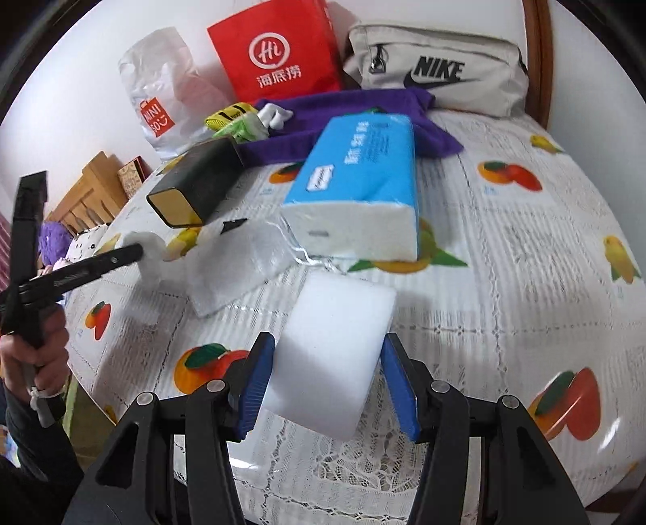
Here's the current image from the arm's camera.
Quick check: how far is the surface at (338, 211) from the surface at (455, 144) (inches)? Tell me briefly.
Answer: Measured in 3D, the distance from the surface at (338, 211) to the surface at (455, 144) is 8.1in.
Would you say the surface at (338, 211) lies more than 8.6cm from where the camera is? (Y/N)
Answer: Y
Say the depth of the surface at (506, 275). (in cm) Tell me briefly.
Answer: Seen from the camera, the surface at (506, 275) lies at a depth of 14.9cm.
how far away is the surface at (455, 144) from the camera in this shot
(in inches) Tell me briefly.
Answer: From where the picture was taken, the surface at (455, 144) is about 9.4in away.
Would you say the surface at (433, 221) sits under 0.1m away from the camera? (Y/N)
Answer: N
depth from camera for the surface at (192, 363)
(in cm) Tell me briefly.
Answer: From the lens, the surface at (192, 363) is about 16.4cm away.
